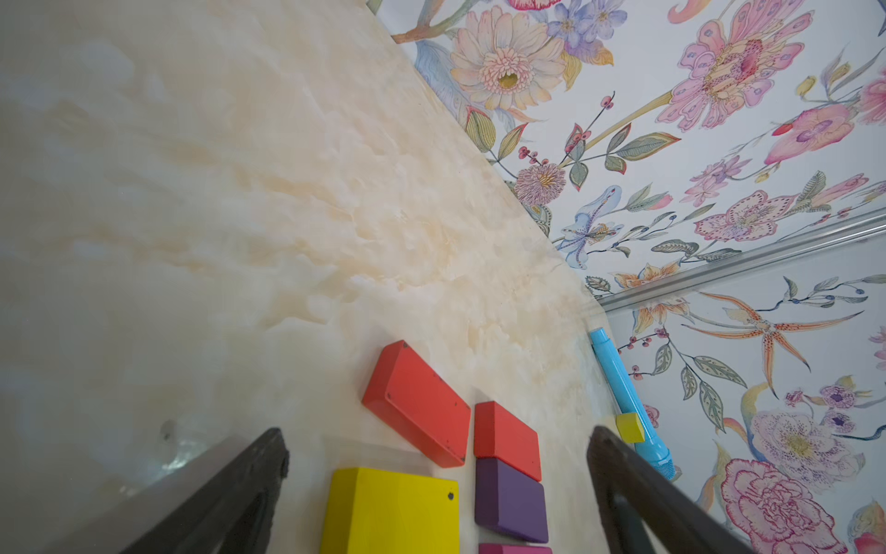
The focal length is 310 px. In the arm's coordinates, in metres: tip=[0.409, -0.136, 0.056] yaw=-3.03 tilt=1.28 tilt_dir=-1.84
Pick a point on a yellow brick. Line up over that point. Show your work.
Yellow brick: at (390, 510)
Going straight down, the gripper lands at: (340, 459)
Offset right in the picture ~ 0.015 m
Offset up in the picture ~ -0.015 m
Picture right, in the arm's axes = (cos(yaw), sin(yaw)) = (cos(-3.03), sin(-3.03)) = (-0.994, -0.111)
Picture up, in the arm's axes = (-sin(yaw), cos(yaw)) = (0.111, -0.994)
Move = offset right * picture right + offset up * picture up = 0.015 * (-0.994, -0.111) + (-0.015) * (0.111, -0.994) = (-0.017, 0.013) m
Target = tip + move = (0.409, -0.136) + (-0.017, 0.013) = (0.392, -0.123) m
Length of the move = sqrt((-0.017)**2 + 0.013**2) = 0.021 m
Lined up before moving (within 0.02 m)? 0.021 >= 0.02, so no
